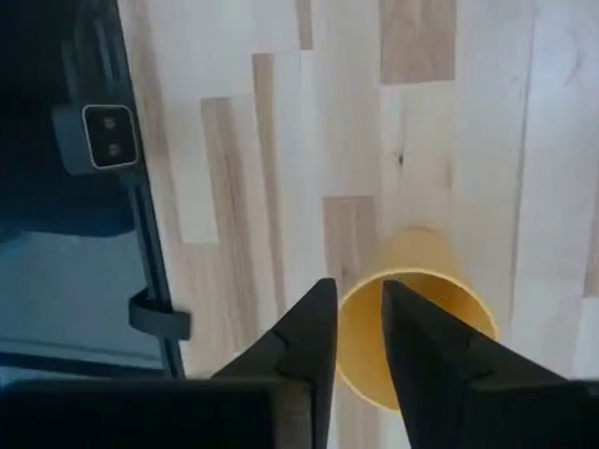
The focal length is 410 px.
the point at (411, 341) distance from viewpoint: 79 mm.
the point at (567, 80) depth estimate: 225 mm.
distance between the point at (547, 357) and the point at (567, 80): 185 mm.
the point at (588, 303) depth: 257 mm.
